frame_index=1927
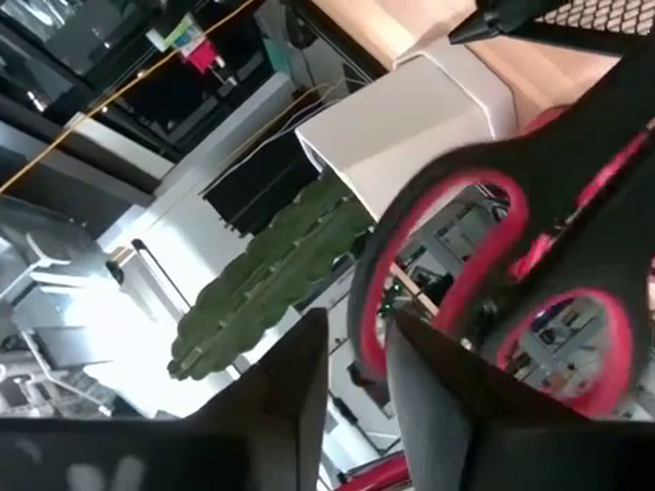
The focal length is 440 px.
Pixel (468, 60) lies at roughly 1.1 ft from the camera.
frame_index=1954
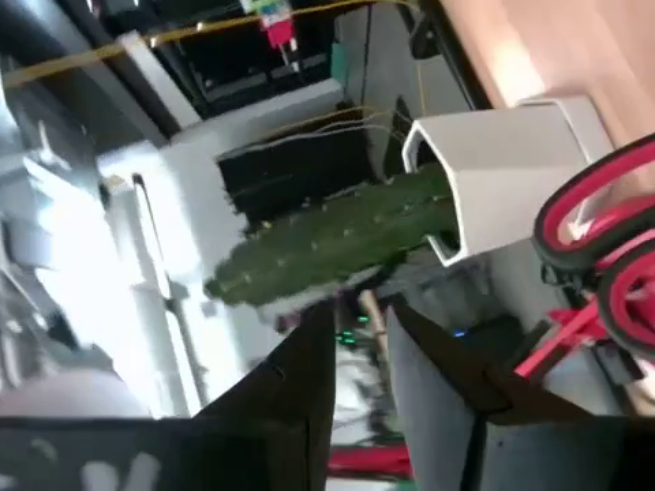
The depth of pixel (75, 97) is 12.4 ft.
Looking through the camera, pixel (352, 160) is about 15.5 ft away.
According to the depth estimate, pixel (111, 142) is 14.3 ft from the camera.
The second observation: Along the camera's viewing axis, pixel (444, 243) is 1.5 ft out.
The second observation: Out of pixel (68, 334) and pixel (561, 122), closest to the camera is pixel (561, 122).
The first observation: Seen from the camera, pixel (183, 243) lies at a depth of 15.3 ft.
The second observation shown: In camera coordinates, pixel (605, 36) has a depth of 1.1 ft.
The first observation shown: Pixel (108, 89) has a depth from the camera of 13.1 ft.
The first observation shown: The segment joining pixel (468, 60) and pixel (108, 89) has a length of 14.5 ft.
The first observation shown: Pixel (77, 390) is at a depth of 8.8 ft.
